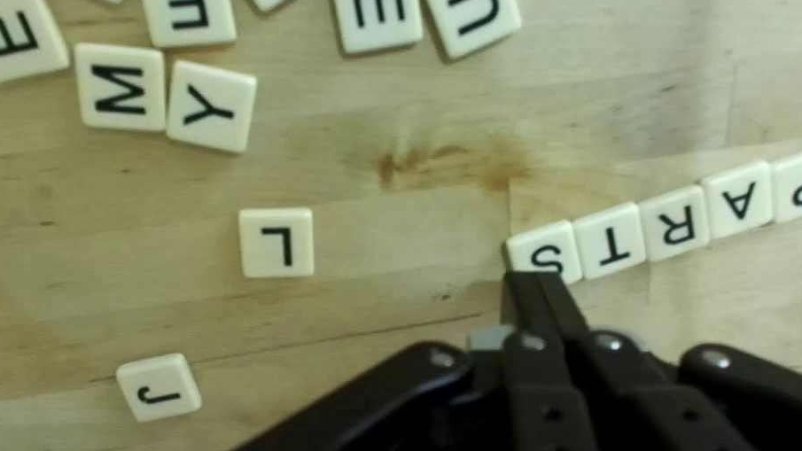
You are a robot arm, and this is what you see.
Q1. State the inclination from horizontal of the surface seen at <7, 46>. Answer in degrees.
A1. 2°

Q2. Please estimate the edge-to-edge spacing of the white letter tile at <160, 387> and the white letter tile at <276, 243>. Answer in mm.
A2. 33 mm

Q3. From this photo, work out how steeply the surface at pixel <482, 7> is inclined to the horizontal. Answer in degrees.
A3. 1°

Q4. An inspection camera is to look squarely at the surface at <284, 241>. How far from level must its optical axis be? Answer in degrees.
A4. 88°

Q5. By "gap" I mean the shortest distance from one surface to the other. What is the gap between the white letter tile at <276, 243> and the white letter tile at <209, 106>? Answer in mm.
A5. 16 mm

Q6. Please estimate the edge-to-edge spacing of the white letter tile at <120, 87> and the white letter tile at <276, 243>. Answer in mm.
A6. 28 mm

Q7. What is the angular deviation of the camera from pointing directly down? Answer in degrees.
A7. 24°

